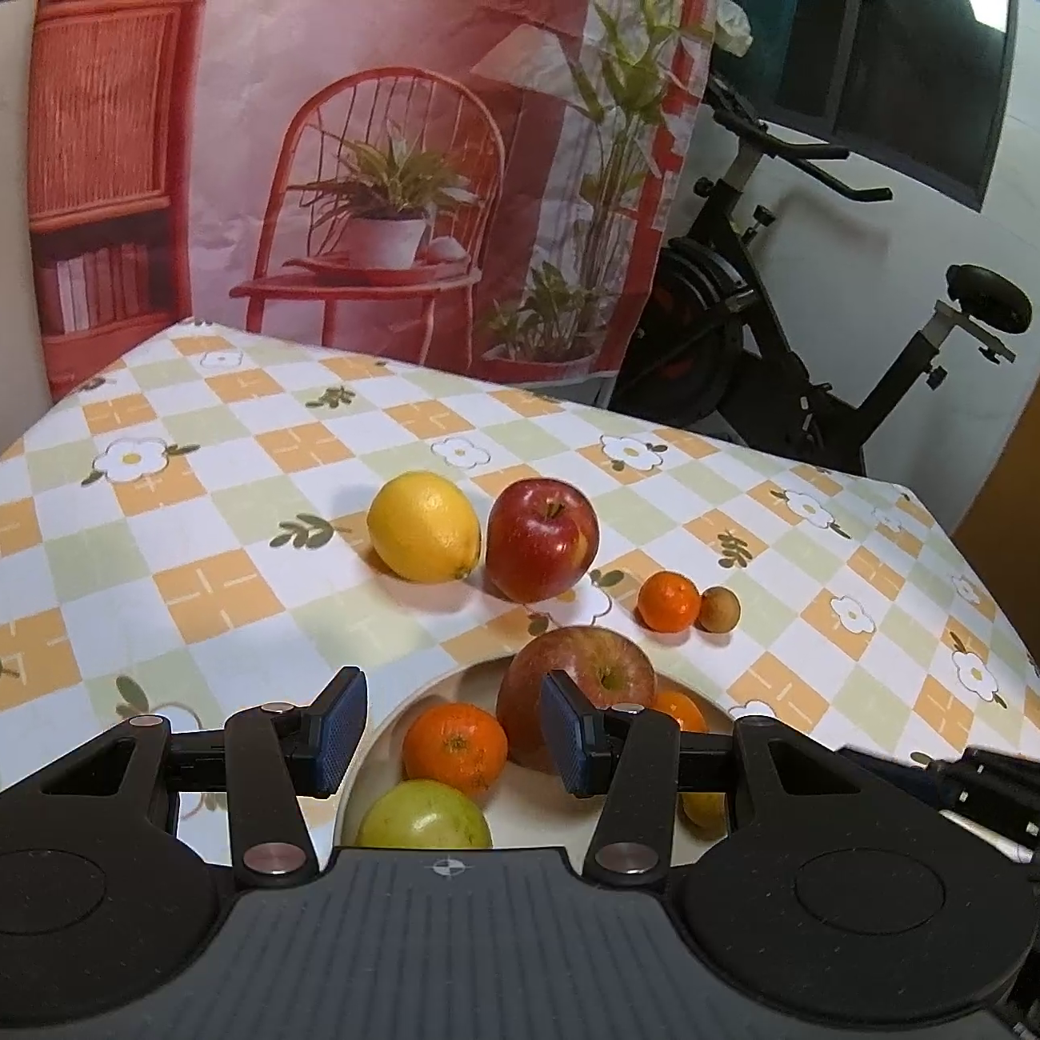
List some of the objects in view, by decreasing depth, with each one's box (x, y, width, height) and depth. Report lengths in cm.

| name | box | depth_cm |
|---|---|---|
| black exercise bike | [610, 76, 422, 398] | 126.8 |
| small brown fruit | [697, 586, 44, 48] | 32.3 |
| orange fruit | [637, 571, 65, 62] | 32.0 |
| yellow lemon | [366, 471, 115, 112] | 30.1 |
| red apple | [486, 478, 113, 125] | 29.7 |
| orange fruit | [650, 689, 57, 44] | 24.2 |
| white plate | [334, 656, 397, 214] | 23.0 |
| red apple | [496, 626, 160, 147] | 22.4 |
| yellow lemon | [680, 792, 46, 44] | 22.1 |
| orange fruit | [402, 702, 106, 95] | 21.1 |
| green apple | [355, 779, 137, 71] | 17.9 |

